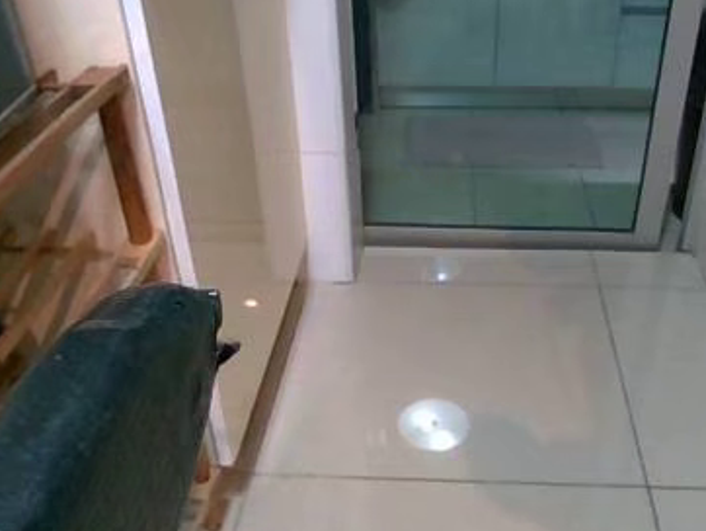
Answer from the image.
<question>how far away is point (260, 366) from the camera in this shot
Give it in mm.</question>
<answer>Maybe 1084 mm.</answer>
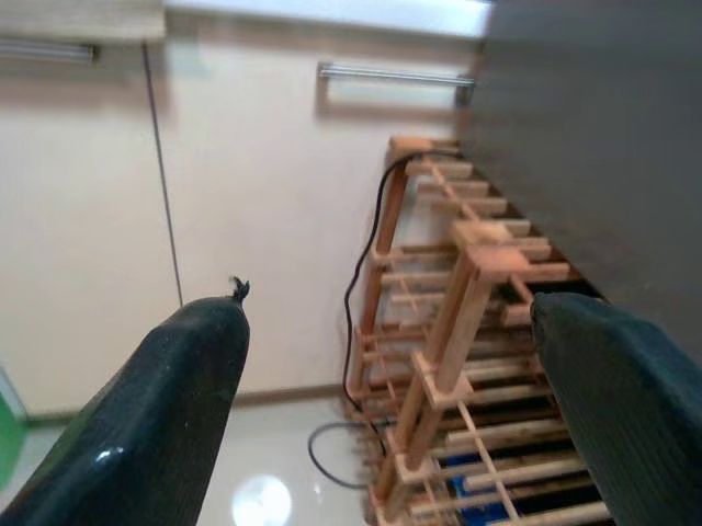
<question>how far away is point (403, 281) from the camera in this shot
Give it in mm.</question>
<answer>Maybe 690 mm.</answer>
